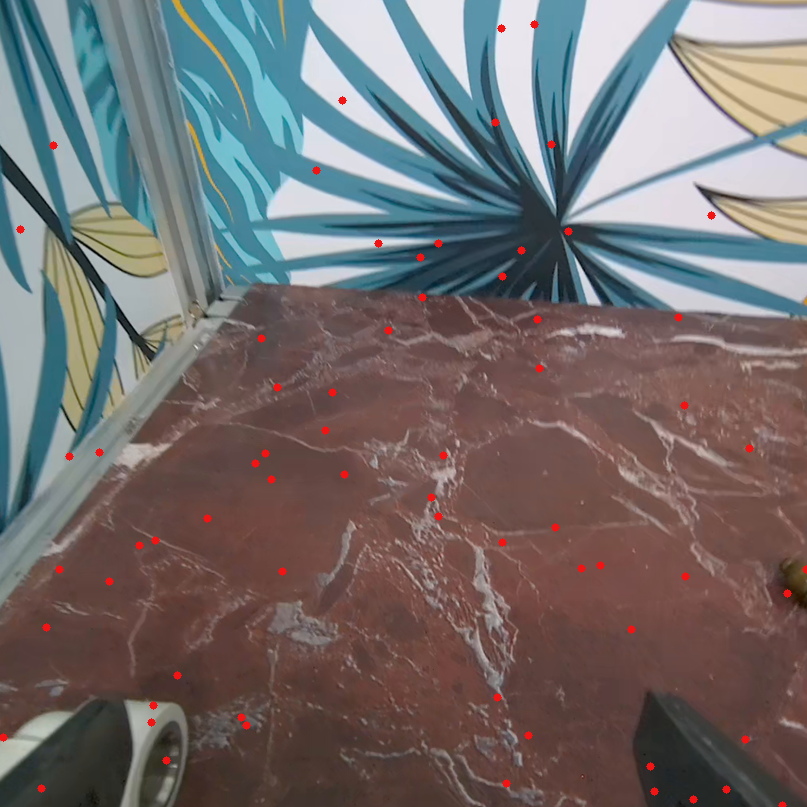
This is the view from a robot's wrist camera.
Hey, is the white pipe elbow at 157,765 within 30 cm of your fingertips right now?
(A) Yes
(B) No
(A)
